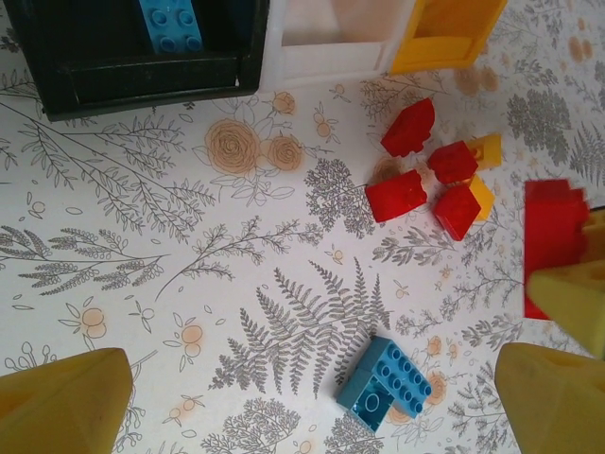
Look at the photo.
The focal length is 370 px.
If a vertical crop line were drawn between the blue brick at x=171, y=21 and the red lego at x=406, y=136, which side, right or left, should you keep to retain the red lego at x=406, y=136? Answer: Right
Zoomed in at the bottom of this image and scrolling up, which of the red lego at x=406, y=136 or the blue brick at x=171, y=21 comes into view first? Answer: The red lego
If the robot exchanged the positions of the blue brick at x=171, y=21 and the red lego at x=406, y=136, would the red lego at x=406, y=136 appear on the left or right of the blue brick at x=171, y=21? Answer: Left
